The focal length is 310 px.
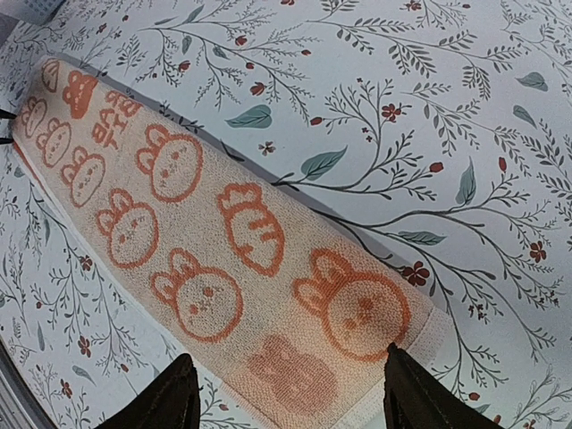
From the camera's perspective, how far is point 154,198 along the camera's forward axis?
202 millimetres

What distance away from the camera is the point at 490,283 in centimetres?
15.8

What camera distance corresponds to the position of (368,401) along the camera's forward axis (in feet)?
0.50

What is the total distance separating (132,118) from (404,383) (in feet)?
0.80

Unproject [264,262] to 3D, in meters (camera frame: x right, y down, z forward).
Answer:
(-0.014, 0.030, 0.182)

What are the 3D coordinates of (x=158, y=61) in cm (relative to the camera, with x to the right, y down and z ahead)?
(-11.8, -13.9, 23.9)

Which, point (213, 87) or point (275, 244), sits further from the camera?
point (213, 87)

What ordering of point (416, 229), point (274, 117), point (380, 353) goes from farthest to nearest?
point (274, 117) → point (416, 229) → point (380, 353)

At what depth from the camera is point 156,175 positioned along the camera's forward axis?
0.20 m

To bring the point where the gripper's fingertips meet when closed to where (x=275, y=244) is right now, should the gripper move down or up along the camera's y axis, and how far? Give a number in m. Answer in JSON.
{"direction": "up", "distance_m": 0.034}

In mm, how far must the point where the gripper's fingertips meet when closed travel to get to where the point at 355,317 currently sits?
73

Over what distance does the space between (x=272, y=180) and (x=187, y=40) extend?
0.534 feet

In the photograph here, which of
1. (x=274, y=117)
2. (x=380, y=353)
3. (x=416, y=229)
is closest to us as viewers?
(x=380, y=353)

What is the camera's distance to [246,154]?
20.3 centimetres

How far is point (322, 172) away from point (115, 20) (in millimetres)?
315

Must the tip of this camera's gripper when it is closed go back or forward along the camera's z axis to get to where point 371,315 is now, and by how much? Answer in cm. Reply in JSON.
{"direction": "forward", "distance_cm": 6.1}

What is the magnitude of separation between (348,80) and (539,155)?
0.15m

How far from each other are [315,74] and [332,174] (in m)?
0.08

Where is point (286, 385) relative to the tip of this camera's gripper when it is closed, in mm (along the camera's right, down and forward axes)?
(-2, 54, 74)

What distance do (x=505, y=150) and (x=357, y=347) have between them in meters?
0.16

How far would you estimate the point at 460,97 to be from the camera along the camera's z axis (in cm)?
18.1

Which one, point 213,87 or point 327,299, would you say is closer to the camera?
point 327,299

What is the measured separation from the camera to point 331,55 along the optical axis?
0.673ft

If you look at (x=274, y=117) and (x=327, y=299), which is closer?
(x=327, y=299)

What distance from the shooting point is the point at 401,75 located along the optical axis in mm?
192

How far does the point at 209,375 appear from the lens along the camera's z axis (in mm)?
180

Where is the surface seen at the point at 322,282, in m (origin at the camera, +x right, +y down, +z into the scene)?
(0.019, 0.039, 0.166)
